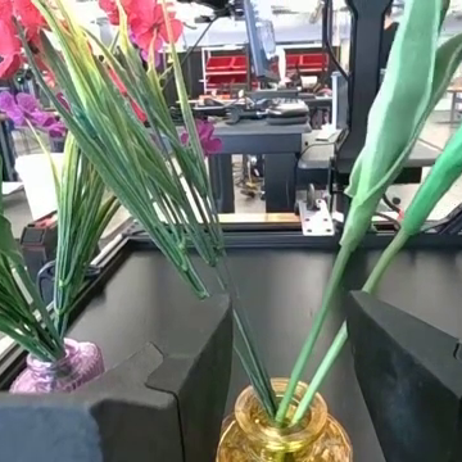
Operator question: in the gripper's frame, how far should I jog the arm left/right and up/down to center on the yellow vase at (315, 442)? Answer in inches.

right by 0.7, down by 3.9

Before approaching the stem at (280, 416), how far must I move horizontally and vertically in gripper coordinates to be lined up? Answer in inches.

right by 0.1, down by 3.7

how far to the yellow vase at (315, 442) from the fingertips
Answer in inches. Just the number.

4.5

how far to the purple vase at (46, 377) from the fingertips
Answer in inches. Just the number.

9.1

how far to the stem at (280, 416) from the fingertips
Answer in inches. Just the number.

4.4

